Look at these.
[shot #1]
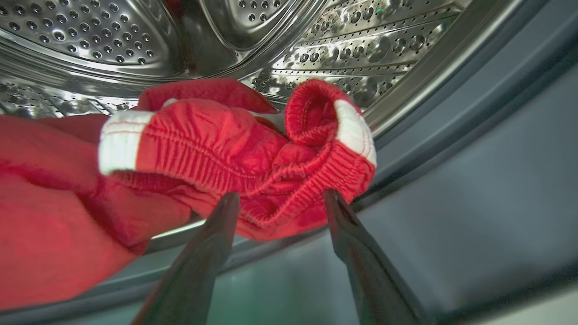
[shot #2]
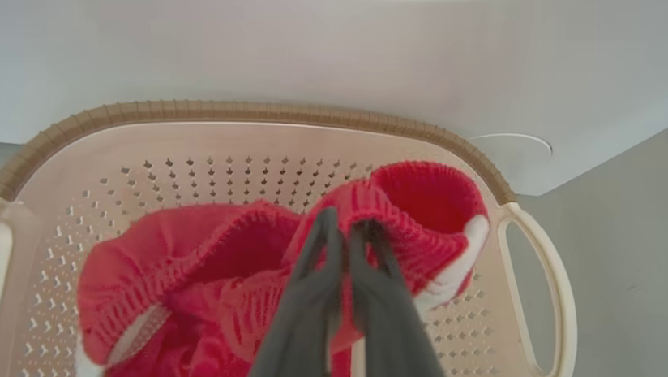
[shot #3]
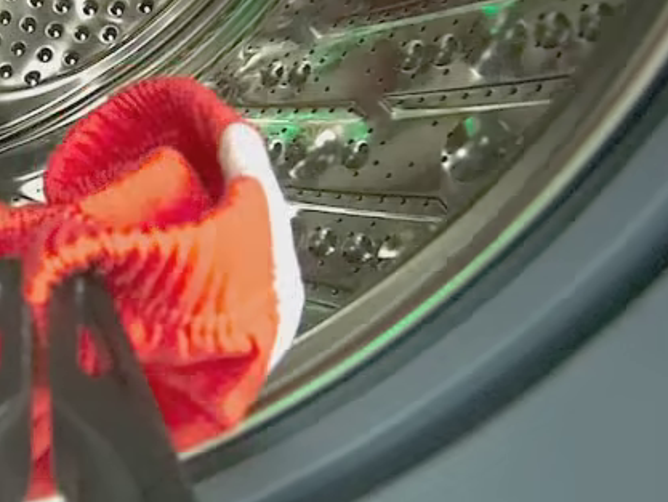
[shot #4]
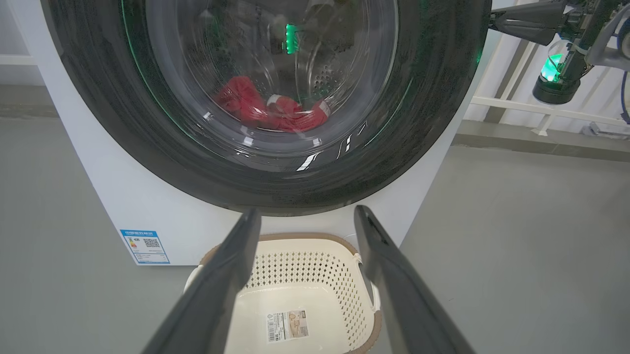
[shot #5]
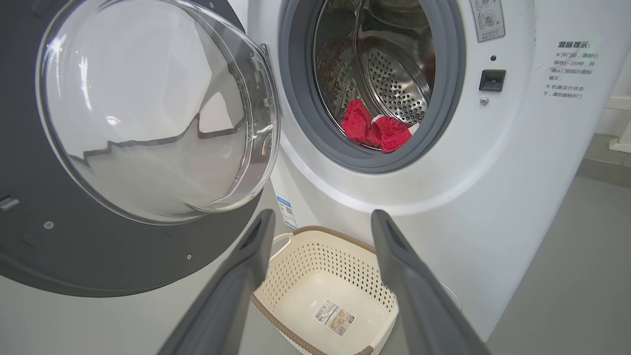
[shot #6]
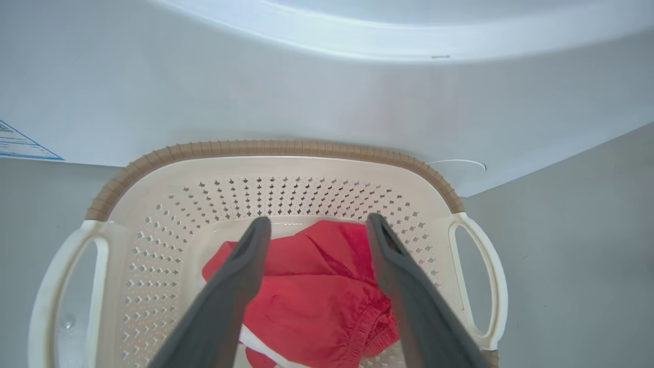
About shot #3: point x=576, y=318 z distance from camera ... 7 inches
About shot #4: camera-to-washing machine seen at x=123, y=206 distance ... 15 inches
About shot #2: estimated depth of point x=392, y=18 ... 7 inches
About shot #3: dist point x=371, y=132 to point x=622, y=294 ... 8 inches
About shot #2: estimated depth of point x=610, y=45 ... 8 inches
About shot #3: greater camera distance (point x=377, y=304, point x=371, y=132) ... Point x=371, y=132
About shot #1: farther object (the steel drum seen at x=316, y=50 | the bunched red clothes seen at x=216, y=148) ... The steel drum
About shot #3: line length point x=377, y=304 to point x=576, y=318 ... 2 inches
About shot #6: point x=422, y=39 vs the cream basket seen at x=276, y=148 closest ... Point x=422, y=39
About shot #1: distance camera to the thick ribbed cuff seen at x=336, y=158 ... 3 inches
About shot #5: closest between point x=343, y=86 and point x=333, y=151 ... Point x=333, y=151
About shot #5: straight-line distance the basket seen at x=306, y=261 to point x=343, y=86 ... 18 inches
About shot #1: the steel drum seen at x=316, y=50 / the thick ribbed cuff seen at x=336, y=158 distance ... 9 inches
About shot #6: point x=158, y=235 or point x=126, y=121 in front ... Point x=126, y=121
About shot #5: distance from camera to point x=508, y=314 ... 14 inches
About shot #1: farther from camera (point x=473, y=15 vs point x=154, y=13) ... Point x=154, y=13
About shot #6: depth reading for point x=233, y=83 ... 6 inches
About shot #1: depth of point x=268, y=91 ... 13 inches
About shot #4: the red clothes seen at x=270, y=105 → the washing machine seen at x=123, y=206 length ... 12 inches
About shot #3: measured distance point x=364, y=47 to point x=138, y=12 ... 5 inches
